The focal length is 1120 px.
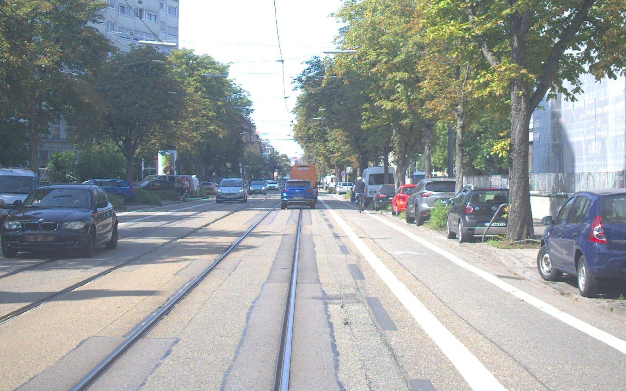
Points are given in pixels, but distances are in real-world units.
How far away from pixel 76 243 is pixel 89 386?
1345cm

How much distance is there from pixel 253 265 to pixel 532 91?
26.0 feet

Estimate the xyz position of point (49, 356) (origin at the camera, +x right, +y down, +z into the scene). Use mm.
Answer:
(-2277, 1433, 9732)

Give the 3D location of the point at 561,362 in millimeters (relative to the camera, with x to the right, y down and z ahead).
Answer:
(2236, 1512, 9956)

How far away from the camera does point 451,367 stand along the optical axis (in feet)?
31.0

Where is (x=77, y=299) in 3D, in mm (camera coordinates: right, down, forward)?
(-3005, 1388, 14404)

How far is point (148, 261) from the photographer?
21.0 metres

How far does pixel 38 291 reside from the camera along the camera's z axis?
15.5 metres

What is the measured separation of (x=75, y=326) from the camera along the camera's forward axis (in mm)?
11771

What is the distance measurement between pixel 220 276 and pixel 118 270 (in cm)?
210

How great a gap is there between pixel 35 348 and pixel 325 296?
18.7ft

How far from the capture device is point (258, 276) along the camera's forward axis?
59.4 ft

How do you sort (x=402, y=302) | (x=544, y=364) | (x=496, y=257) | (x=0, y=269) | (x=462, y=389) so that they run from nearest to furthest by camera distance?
1. (x=462, y=389)
2. (x=544, y=364)
3. (x=402, y=302)
4. (x=0, y=269)
5. (x=496, y=257)

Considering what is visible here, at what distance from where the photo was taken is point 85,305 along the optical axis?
541 inches

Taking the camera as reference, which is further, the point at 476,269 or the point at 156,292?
the point at 476,269

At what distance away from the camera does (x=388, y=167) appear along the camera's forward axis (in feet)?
229

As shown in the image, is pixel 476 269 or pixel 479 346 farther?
pixel 476 269

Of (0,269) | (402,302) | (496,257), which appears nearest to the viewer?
(402,302)

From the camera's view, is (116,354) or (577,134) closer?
(116,354)

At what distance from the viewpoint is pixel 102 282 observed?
55.9ft

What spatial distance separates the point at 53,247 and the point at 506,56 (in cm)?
1220

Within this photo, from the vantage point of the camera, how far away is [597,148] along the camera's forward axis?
64.2 meters

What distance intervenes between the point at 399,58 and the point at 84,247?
24.6 metres
